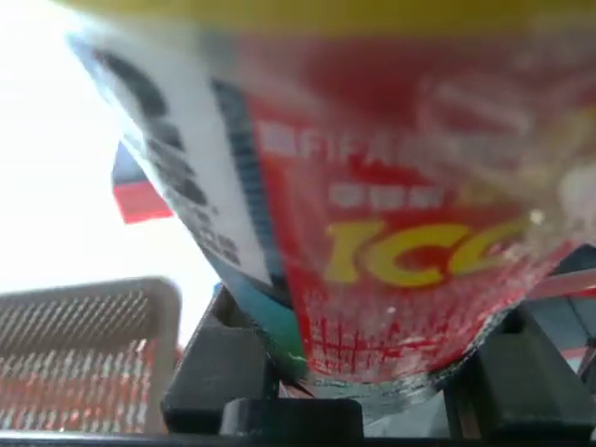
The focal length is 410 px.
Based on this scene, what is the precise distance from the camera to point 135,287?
41.1 cm

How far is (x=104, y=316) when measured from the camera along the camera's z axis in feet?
1.391

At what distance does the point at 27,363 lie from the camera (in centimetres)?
43.7

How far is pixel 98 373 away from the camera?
1.401ft

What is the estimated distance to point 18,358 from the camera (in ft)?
1.437
